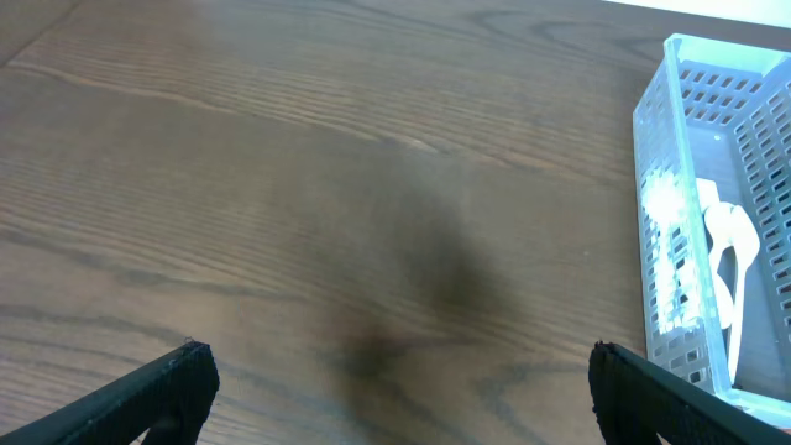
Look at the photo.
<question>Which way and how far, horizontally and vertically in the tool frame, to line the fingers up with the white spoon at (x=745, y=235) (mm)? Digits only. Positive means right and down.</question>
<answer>(306, 91)</answer>
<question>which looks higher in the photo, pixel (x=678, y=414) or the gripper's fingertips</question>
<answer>the gripper's fingertips</answer>
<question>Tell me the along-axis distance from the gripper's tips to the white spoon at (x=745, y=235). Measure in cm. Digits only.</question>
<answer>24</answer>
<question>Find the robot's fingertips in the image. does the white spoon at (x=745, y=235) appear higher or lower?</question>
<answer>higher</answer>
